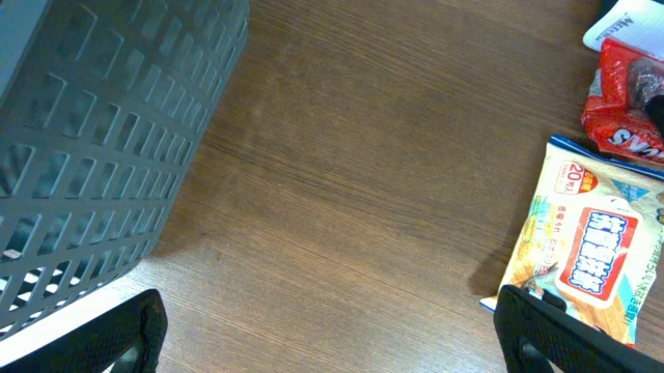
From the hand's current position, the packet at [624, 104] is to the right.
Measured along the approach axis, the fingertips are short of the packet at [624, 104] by 30 cm.
